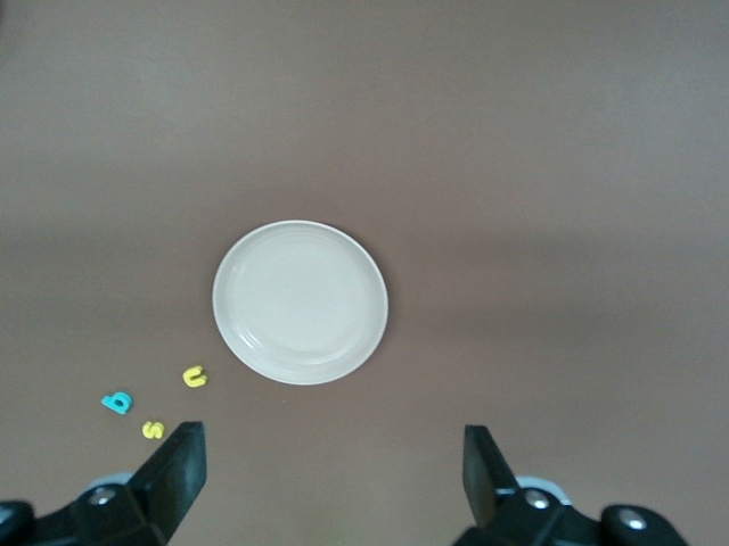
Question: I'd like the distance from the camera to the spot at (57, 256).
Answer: approximately 20.3 in

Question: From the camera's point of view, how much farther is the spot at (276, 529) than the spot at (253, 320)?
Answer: approximately 3.6 in

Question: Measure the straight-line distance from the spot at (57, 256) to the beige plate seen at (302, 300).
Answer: approximately 11.6 in

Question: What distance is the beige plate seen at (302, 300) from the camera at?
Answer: approximately 20.4 in

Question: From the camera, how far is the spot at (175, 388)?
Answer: approximately 22.1 in

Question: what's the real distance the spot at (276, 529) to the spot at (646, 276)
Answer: approximately 23.1 in

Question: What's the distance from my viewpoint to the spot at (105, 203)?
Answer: approximately 19.5 in

